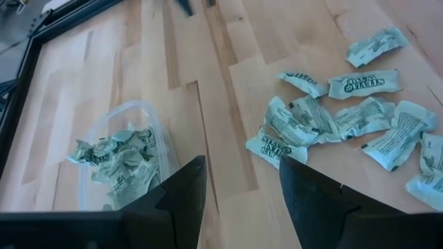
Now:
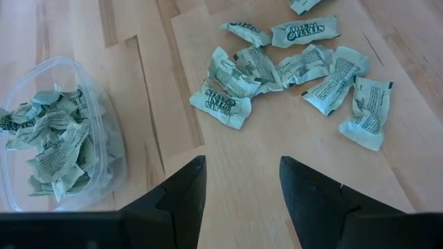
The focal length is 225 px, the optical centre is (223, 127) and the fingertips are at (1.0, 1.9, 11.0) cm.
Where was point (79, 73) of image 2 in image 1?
[150, 115]
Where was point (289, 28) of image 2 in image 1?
[346, 80]
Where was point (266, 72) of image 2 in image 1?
[323, 123]
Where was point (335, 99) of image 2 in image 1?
[399, 155]
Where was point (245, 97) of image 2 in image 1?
[301, 146]
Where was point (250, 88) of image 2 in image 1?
[307, 138]
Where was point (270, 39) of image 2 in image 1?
[327, 90]
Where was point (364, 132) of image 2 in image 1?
[437, 193]
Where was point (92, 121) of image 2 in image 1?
[159, 159]
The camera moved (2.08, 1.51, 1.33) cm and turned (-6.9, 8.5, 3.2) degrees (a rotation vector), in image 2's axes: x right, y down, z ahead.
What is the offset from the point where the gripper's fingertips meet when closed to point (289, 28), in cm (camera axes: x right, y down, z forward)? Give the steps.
Match in image 1: (346, 80)
Lens distortion: small
With the camera's turn undone = (346, 80) rotated by (6.9, -8.5, -3.2) degrees = (305, 49)
Disparity in y = 49 - 28 = 21 px
Pixels from centre = 49 - 127 = -78 px
Depth = (focal length * move down - pixels from centre * move ahead) / disparity = (225 * 1.51 - (-78) * 1.33) / 21 = (339.75 - (-103.74)) / 21 = 443.49 / 21 = 21.1 cm
Right of the camera = (x - centre x) * depth / focal length = (289 - 223) * 21.1 / 225 = 6.2 cm
Down from the camera = (y - centre y) * depth / focal length = (28 - 127) * 21.1 / 225 = -9.3 cm
From the fingertips = (right, down, depth) - fingertips = (6.2, -9.3, 21.1) - (1.0, 1.9, 11.0) = (5.2, -11.2, 10.1) cm
If I closed now, would that point be between the fingertips? no
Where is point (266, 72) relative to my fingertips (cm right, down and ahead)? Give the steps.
Match in image 1: (323, 123)
Lens distortion: small
With the camera's turn undone = (323, 123) rotated by (6.9, -8.5, -3.2) degrees = (285, 92)
Disparity in y = 92 - 72 = 20 px
Pixels from centre = 92 - 127 = -35 px
Depth = (focal length * move down - pixels from centre * move ahead) / disparity = (225 * 1.51 - (-35) * 1.33) / 20 = (339.75 - (-46.55)) / 20 = 386.3 / 20 = 19.3 cm
Right of the camera = (x - centre x) * depth / focal length = (266 - 223) * 19.3 / 225 = 3.7 cm
Down from the camera = (y - centre y) * depth / focal length = (72 - 127) * 19.3 / 225 = -4.7 cm
From the fingertips = (right, down, depth) - fingertips = (3.7, -4.7, 19.3) - (1.0, 1.9, 11.0) = (2.7, -6.6, 8.3) cm
If I closed now, would that point be between the fingertips? no
